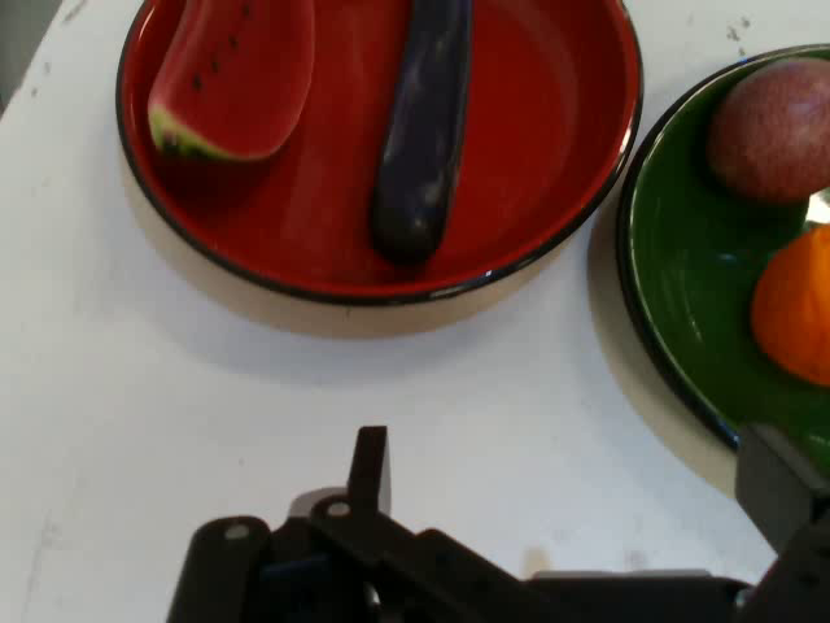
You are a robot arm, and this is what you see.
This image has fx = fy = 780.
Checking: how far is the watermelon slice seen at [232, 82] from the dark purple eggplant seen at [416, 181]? 90mm
